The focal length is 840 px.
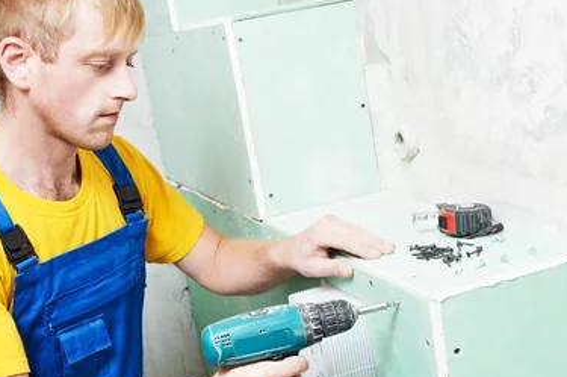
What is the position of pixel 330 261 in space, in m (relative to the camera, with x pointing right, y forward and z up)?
(0.07, 1.31, -0.11)

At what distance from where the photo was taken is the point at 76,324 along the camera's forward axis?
4.54 ft

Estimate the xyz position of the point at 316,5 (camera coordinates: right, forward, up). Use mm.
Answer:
(60, 1547, 335)

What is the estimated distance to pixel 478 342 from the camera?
42.2 inches

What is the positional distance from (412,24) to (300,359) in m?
0.58

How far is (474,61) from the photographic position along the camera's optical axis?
1.25 m

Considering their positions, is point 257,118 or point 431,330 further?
point 257,118

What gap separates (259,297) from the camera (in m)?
1.76

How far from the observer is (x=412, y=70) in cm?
142

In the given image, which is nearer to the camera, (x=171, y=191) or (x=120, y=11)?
(x=120, y=11)

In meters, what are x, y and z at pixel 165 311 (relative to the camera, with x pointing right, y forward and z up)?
(-0.34, 2.41, -0.36)

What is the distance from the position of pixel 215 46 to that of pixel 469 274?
0.72 m

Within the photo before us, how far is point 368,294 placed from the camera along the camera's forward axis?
1.23m

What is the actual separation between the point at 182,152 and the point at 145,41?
29cm

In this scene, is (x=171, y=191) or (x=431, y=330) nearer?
(x=431, y=330)

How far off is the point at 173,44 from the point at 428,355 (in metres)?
1.01

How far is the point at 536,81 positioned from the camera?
113 cm

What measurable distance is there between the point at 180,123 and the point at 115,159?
0.44m

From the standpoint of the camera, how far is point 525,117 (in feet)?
3.85

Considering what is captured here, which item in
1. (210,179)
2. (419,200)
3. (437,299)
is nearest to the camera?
(437,299)

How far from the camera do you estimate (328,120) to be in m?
1.57

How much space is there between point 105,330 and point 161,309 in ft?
3.28

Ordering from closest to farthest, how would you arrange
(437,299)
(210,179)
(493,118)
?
(437,299)
(493,118)
(210,179)
